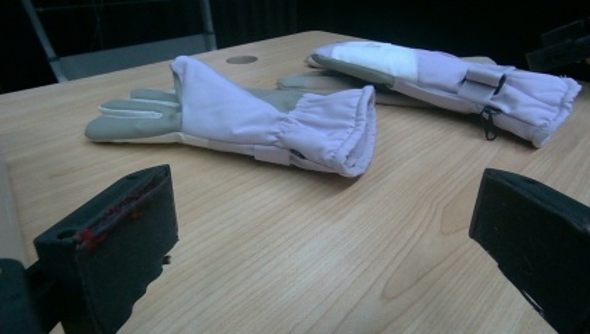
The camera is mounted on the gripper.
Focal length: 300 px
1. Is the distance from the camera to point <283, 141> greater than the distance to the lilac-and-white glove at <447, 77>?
no
